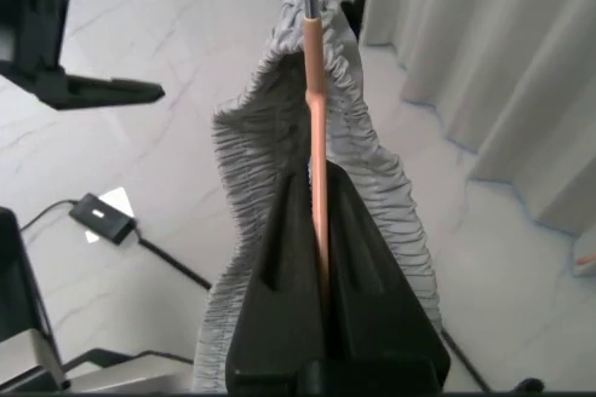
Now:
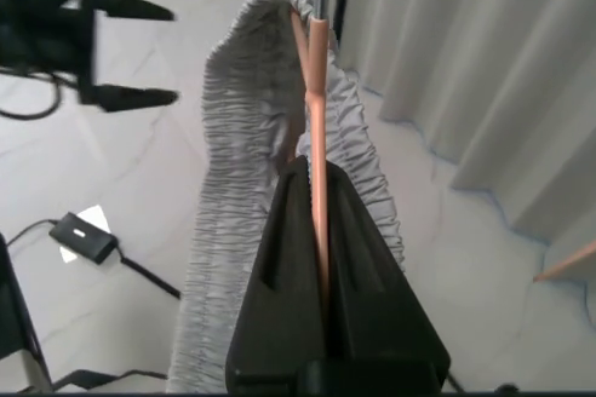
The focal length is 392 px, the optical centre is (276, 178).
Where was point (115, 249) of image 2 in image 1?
[133, 231]
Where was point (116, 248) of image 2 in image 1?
[134, 230]
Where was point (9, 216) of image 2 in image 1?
[31, 195]
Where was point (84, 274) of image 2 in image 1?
[102, 254]
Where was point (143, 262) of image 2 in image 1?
[161, 244]
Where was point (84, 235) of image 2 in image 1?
[102, 216]
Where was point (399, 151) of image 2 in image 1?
[423, 136]
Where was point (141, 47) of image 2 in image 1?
[161, 28]
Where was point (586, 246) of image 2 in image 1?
out of view
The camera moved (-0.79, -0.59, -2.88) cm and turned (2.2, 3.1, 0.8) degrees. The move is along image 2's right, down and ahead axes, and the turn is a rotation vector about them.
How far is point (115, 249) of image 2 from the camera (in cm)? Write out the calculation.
Same point in image 1: (133, 231)
Lens distortion: small
Corrected for the turn = (133, 231) rotated by (-2.2, -3.1, -0.8) degrees = (108, 250)
Shift in x = 108 - 115 = -7 px, too small to triangulate
Estimated depth ≈ 128.1 cm
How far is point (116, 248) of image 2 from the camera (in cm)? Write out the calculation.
Same point in image 1: (134, 230)
Lens distortion: small
Corrected for the turn = (134, 230) rotated by (-2.2, -3.1, -0.8) degrees = (109, 249)
Shift in x = 109 - 116 = -7 px, too small to triangulate
Estimated depth ≈ 128.3 cm
